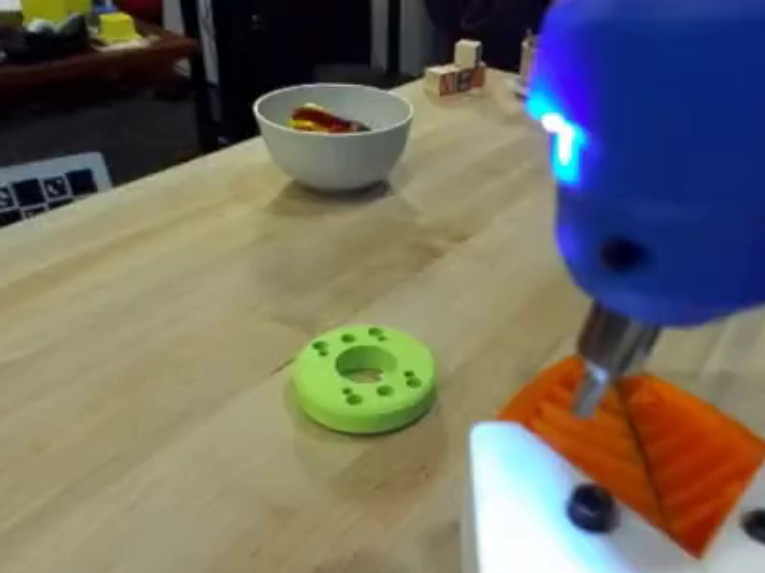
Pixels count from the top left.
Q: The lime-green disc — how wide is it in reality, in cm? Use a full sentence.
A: For the lime-green disc, the width is 8.5cm.
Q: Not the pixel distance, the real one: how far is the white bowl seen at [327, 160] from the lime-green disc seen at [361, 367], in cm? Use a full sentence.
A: The 3D distance between the white bowl seen at [327, 160] and the lime-green disc seen at [361, 367] comes to 25.4cm.
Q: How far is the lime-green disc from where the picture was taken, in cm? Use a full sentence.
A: The depth of the lime-green disc is 44.2cm.
